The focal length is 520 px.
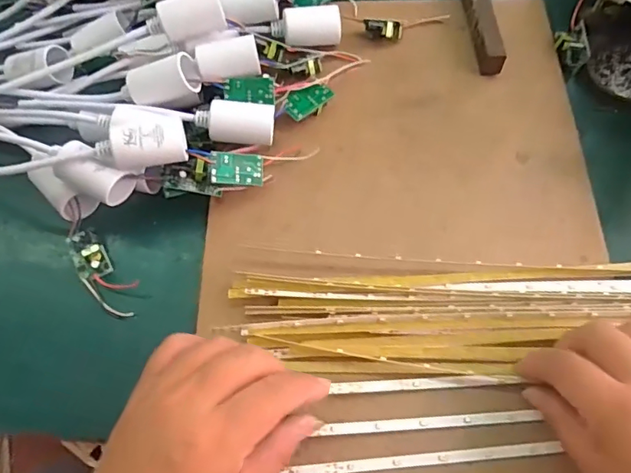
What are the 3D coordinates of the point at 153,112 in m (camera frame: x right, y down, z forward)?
(-0.103, -0.079, 0.331)

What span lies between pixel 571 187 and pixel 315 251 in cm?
18.3

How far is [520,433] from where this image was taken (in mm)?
294

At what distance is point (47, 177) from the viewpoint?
0.345 metres

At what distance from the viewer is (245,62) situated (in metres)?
0.369

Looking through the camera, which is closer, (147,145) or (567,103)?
(147,145)

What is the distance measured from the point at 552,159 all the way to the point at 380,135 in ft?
0.401

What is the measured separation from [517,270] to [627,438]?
4.60 inches

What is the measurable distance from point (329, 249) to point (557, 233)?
0.488 ft

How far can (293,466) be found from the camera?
11.38 inches

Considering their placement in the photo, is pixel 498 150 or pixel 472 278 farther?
pixel 498 150

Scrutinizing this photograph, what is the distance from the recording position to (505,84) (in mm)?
393

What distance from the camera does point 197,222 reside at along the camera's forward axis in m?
0.357

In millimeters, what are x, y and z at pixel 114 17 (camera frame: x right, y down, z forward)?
(-152, -166, 394)

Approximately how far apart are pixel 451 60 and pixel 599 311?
0.213 meters

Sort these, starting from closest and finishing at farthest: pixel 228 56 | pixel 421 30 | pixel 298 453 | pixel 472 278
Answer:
1. pixel 298 453
2. pixel 472 278
3. pixel 228 56
4. pixel 421 30

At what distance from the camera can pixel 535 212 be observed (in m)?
0.346

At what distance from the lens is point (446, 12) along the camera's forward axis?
1.396ft

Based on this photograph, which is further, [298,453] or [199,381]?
[298,453]

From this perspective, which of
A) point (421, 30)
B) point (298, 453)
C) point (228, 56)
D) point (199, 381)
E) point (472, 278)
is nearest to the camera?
point (199, 381)

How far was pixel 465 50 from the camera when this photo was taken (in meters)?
0.406

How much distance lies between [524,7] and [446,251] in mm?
240

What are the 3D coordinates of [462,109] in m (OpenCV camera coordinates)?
(0.108, -0.093, 0.383)
